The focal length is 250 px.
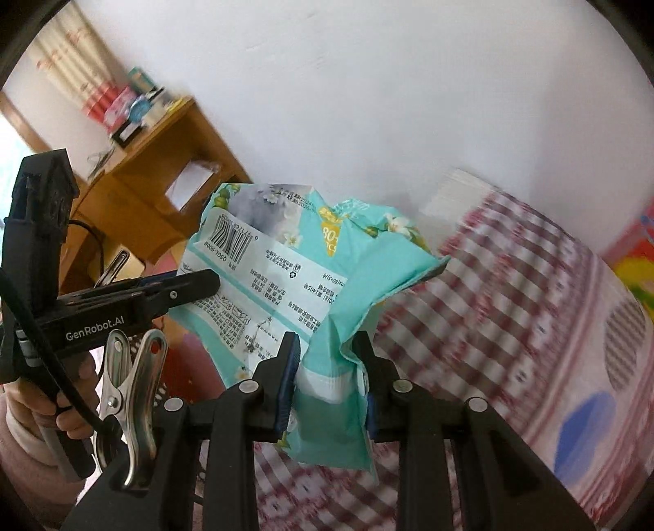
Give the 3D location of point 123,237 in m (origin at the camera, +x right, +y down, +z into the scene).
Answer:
(-1.354, -0.240, 1.254)

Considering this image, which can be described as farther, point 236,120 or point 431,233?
point 236,120

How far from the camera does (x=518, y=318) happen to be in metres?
0.146

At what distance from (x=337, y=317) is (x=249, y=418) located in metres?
0.062

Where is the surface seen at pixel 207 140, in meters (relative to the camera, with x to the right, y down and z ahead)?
(-0.440, -0.491, 0.755)

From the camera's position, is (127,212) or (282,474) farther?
(127,212)

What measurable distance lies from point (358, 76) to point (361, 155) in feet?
0.461

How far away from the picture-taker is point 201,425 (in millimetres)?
62

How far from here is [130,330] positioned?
95 mm

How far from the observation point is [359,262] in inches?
5.17

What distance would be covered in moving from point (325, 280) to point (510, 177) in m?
0.201

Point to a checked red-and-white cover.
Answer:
[511,306]

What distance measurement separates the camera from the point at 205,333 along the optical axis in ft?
0.531

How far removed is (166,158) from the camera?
95.3 centimetres

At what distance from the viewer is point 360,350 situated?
0.097m

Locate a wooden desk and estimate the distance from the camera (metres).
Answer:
(164,163), 0.960 metres

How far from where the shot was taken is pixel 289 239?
0.165 metres

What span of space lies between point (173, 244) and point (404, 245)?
1.837 meters

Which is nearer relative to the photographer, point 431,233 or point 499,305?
point 499,305
